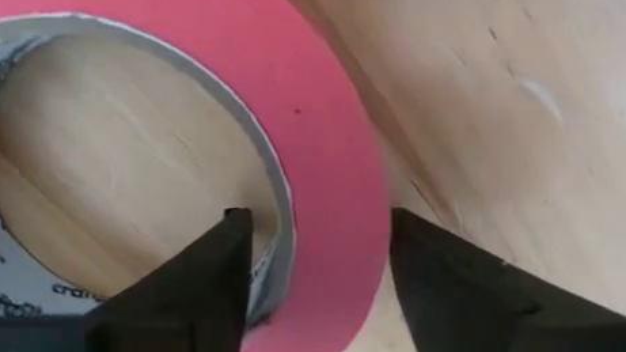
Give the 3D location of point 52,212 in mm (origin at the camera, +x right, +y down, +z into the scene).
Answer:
(-71, 10, 114)

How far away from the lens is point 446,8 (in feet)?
0.319

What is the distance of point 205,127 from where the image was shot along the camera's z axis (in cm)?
10.6

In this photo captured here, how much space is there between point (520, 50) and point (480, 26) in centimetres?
1.1

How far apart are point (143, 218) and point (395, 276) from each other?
0.066 meters

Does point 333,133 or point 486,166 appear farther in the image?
point 486,166

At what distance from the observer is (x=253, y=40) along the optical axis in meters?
0.077

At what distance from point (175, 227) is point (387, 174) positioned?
0.057 metres

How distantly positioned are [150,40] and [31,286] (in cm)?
7.7

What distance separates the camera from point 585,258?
120 millimetres

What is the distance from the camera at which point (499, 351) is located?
65mm

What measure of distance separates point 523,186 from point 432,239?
0.128 feet

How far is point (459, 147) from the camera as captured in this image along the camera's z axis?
10.9 centimetres

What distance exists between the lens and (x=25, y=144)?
0.353 ft

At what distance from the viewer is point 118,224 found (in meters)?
0.116

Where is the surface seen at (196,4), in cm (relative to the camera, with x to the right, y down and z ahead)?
(-2.1, -3.0, 7.5)

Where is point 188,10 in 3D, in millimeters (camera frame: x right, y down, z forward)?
(-22, -29, 75)

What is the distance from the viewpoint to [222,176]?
111 millimetres

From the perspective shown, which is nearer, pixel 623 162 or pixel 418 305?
pixel 418 305

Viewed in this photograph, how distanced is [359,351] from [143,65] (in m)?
0.098
